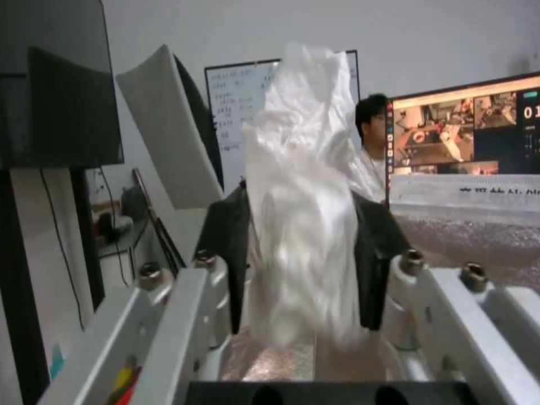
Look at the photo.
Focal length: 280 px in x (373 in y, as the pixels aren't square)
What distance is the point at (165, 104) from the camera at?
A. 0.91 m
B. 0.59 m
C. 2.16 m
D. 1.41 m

D

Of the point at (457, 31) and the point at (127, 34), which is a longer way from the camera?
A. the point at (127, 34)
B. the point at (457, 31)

B

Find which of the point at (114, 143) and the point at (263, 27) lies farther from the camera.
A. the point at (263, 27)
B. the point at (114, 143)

A

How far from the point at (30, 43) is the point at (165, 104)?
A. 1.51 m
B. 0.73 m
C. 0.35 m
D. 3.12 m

B

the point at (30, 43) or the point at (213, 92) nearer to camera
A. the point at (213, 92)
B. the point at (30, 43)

B

